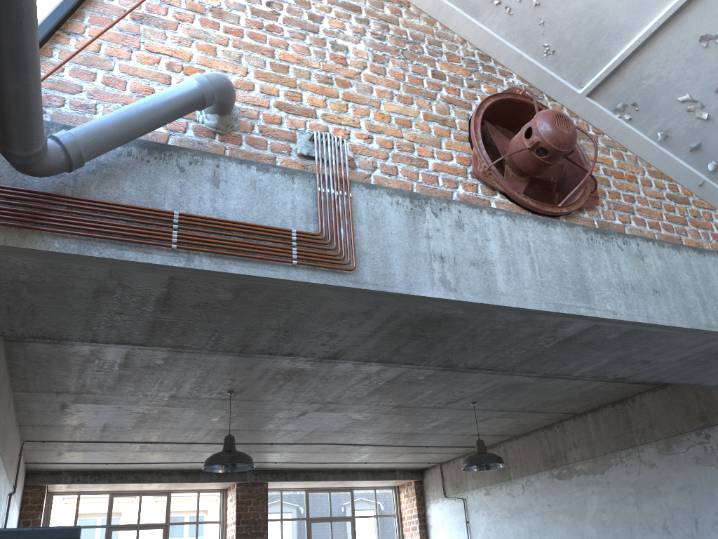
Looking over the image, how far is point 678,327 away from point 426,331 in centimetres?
170

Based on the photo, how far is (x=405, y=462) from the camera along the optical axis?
11.1m

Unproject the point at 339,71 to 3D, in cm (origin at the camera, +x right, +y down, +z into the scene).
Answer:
(-12, -126, 396)

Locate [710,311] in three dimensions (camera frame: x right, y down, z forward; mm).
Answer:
(2413, 286, 4267)

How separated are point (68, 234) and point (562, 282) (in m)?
2.74

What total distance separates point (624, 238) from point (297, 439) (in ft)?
19.0

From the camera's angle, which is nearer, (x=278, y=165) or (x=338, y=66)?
(x=278, y=165)

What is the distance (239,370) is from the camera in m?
5.72

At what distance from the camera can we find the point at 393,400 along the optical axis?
711cm

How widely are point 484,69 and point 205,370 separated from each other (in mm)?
3517

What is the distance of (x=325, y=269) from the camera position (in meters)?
3.13

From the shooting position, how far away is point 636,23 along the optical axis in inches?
164

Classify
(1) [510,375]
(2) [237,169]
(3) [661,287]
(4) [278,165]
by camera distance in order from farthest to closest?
(1) [510,375] → (3) [661,287] → (4) [278,165] → (2) [237,169]

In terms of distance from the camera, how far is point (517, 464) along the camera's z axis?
948 centimetres

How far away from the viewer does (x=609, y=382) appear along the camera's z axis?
7095 millimetres

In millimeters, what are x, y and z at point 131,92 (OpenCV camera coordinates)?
(-1188, -924, 3246)

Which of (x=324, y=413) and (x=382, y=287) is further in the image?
(x=324, y=413)

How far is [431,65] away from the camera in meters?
4.36

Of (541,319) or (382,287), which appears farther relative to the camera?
(541,319)

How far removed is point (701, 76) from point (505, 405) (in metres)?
4.59

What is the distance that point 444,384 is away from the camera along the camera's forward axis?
6654mm

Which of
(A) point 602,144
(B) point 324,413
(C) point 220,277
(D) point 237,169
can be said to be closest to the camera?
(C) point 220,277

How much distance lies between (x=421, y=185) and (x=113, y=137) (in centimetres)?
182
